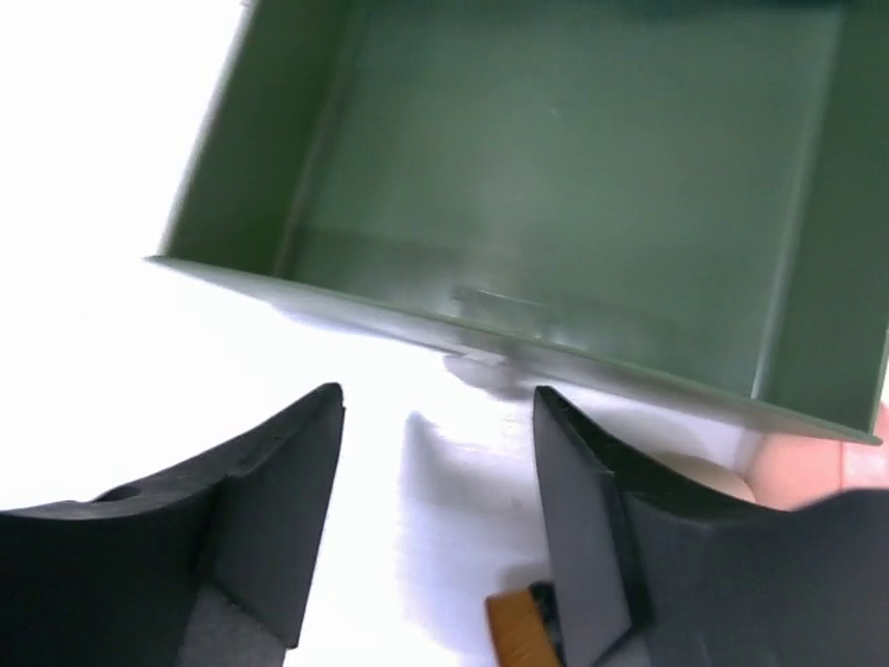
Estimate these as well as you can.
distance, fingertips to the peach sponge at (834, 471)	4.8in.
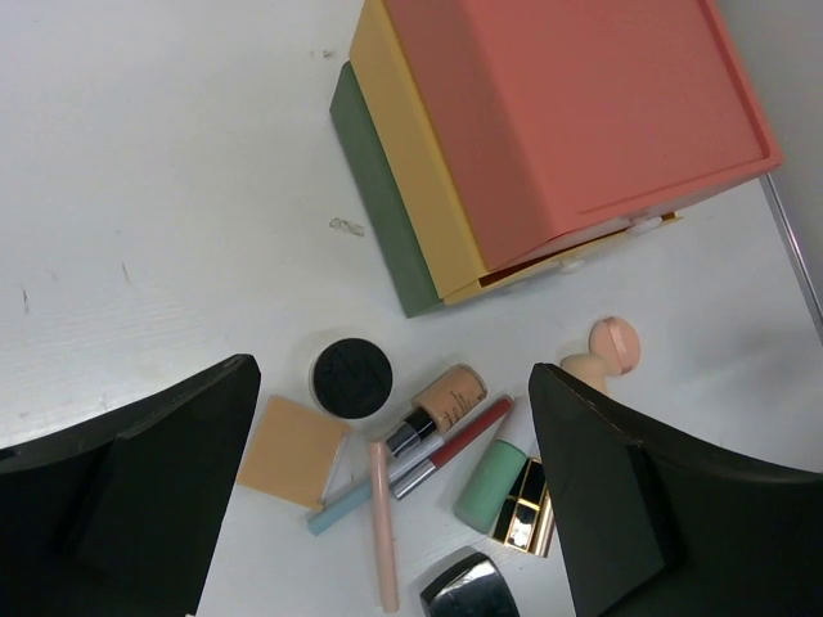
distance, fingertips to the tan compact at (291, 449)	10.0in.
